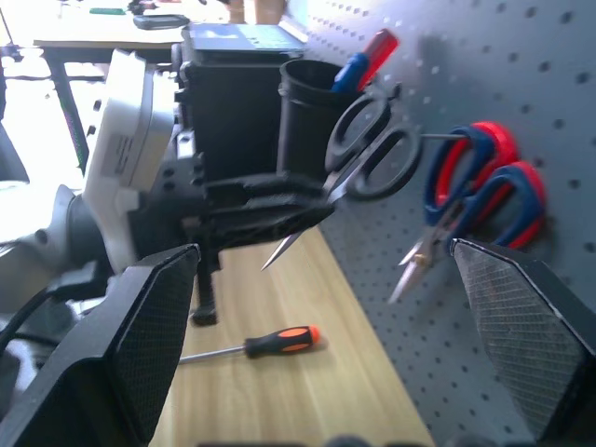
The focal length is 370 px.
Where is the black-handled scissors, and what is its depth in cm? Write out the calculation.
Pixel: (371, 146)
Edges: (323, 190), (403, 123)
Apparent span = sqrt((403 - 323)^2 + (190 - 123)^2) = 104 px
Real span ≈ 5.8 cm
Depth = focal length * real span / apparent span = 370 * 5.8 / 104 = 20.6 cm
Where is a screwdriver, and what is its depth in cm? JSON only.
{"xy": [301, 337], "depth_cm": 41.4}
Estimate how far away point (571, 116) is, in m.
0.195
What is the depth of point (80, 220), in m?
0.182
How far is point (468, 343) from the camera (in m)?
0.287
